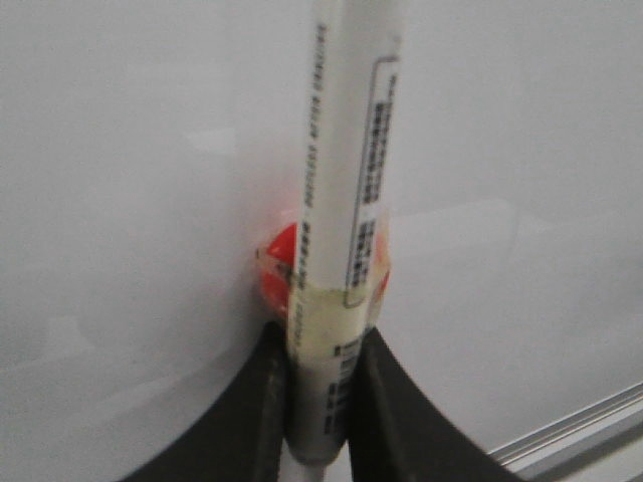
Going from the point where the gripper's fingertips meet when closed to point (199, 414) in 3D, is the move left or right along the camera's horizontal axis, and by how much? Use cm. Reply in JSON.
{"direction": "left", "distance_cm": 3.0}

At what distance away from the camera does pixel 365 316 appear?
0.341ft

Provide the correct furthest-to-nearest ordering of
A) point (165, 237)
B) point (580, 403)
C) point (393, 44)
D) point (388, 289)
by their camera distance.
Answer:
point (580, 403) > point (388, 289) > point (165, 237) > point (393, 44)

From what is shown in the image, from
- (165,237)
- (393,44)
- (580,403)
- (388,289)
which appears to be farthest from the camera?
(580,403)

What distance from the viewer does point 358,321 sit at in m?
0.101

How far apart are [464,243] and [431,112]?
0.138ft

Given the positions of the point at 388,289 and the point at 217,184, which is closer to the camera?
the point at 217,184

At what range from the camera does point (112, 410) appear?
0.383ft

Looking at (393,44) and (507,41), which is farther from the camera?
(507,41)

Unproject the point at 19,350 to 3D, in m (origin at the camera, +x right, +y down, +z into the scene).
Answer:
(-0.062, 0.027, 0.103)

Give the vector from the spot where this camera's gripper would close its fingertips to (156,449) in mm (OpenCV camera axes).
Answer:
(-41, 24, 9)

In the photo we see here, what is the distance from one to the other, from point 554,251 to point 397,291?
0.060 metres

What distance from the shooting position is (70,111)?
91mm

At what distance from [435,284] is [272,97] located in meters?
0.073

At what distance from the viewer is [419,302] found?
0.143m

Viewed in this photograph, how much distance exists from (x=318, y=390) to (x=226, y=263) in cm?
3.6

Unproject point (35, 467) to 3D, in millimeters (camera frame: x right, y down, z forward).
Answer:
(-65, 56, 113)

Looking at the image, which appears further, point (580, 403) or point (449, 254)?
point (580, 403)

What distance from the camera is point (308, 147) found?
90 millimetres

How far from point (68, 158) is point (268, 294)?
0.053 metres

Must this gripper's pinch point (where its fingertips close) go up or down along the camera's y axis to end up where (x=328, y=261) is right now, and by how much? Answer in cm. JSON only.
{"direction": "up", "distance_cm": 2.5}

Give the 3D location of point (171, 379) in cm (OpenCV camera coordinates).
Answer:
(-3.6, 3.8, 11.9)

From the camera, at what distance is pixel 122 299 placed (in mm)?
108

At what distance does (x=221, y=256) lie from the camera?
11.4 cm

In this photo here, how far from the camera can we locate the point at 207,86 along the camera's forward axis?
0.326 ft

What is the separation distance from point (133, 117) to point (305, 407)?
0.217 ft

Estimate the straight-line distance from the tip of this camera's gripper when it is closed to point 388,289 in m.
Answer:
0.032
